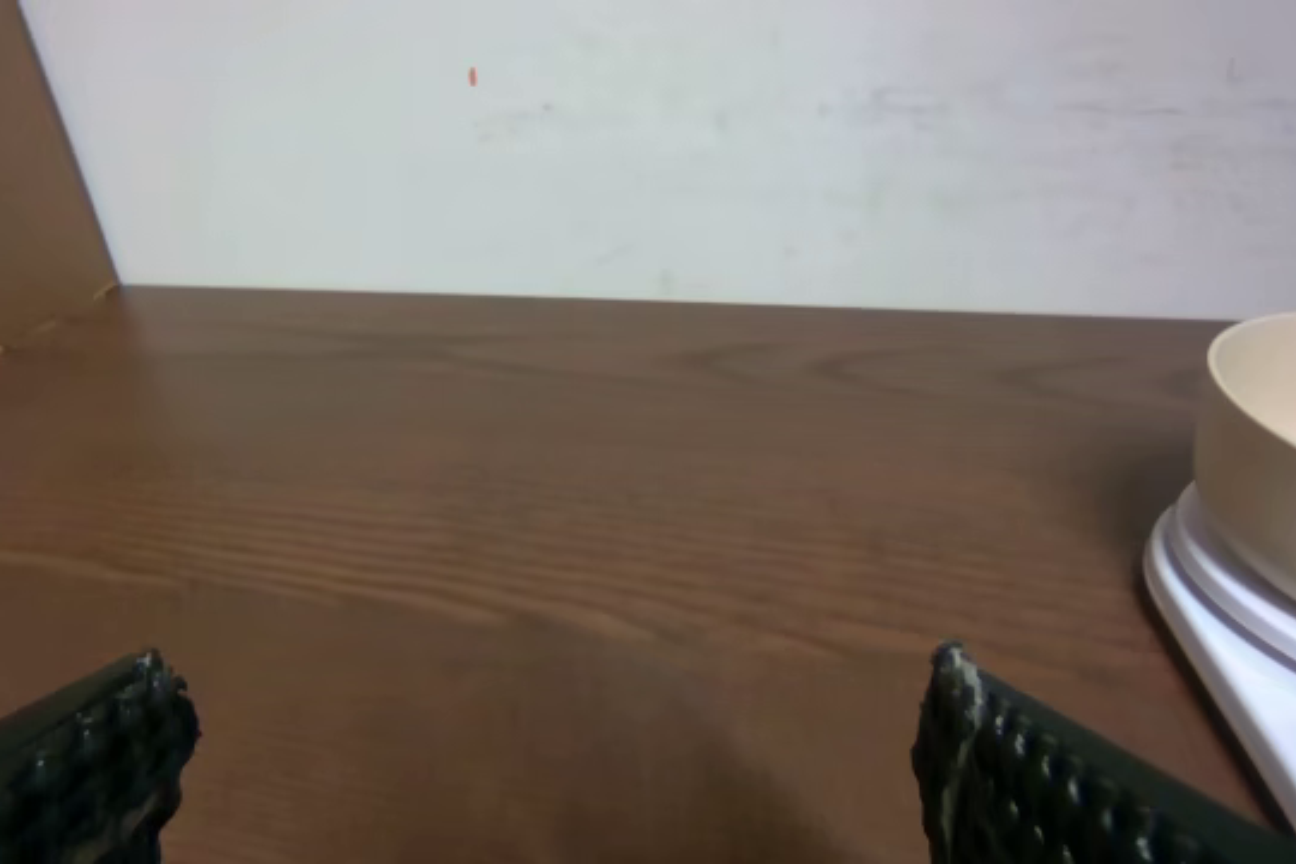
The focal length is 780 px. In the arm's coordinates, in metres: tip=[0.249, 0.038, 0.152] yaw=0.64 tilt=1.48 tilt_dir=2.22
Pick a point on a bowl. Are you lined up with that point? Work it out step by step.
Bowl: at (1261, 423)
Spot straight below the gripper: below the picture
Error right in the picture ≈ 0.218 m
Error up in the picture ≈ 0.147 m
Picture right, in the arm's axes = (cos(yaw), sin(yaw)) = (cos(0.64), sin(0.64)) = (0.802, 0.597)
Picture up, in the arm's axes = (-sin(yaw), cos(yaw)) = (-0.597, 0.802)
Move = error right * picture right + error up * picture up = 0.218 * (0.802, 0.597) + 0.147 * (-0.597, 0.802) = (0.087, 0.248) m
New position = tip + move = (0.249, 0.038) + (0.087, 0.248) = (0.336, 0.286) m
Distance to move = sqrt(0.087^2 + 0.248^2) = 0.263 m
Lined up (within 0.02 m)? 0.263 >= 0.02, so no
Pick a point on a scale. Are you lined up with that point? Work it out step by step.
Scale: at (1244, 632)
Spot straight below the gripper: below the picture
Error right in the picture ≈ 0.235 m
Error up in the picture ≈ 0.133 m
Picture right, in the arm's axes = (cos(yaw), sin(yaw)) = (cos(0.64), sin(0.64)) = (0.802, 0.597)
Picture up, in the arm's axes = (-sin(yaw), cos(yaw)) = (-0.597, 0.802)
Move = error right * picture right + error up * picture up = 0.235 * (0.802, 0.597) + 0.133 * (-0.597, 0.802) = (0.109, 0.247) m
New position = tip + move = (0.249, 0.038) + (0.109, 0.247) = (0.358, 0.285) m
Distance to move = sqrt(0.109^2 + 0.247^2) = 0.270 m
Lined up (within 0.02 m)? 0.270 >= 0.02, so no
